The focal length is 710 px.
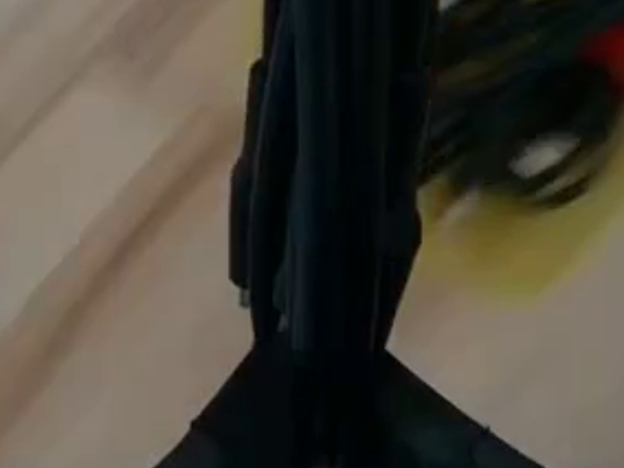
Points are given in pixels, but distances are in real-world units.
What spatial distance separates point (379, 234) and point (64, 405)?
214 mm

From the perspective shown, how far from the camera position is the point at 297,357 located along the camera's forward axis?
95 mm

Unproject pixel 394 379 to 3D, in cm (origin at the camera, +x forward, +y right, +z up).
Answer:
(9.1, 1.0, -1.8)

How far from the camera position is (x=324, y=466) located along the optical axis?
9.5 cm

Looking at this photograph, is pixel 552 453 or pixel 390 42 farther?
pixel 552 453

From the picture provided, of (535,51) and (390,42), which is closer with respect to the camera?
(390,42)

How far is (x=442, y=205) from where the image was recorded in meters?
0.285

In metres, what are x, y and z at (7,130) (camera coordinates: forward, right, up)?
(0.274, -0.120, 0.041)

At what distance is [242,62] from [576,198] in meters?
0.143

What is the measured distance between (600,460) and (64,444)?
0.208 metres

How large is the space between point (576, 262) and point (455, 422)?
22.6 cm

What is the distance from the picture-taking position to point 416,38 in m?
0.090

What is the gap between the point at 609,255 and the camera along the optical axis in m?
0.288

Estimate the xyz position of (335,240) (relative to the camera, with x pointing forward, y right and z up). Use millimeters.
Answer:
(90, 3, -1)

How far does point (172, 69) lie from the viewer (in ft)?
0.923

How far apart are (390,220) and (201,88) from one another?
20.3 cm

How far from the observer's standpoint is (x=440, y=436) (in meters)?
0.075

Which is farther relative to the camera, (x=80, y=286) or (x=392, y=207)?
(x=80, y=286)

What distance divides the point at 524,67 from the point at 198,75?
126 millimetres

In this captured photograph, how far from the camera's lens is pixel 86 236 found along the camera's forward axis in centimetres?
27.3

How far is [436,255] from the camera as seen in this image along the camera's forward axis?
0.283 m
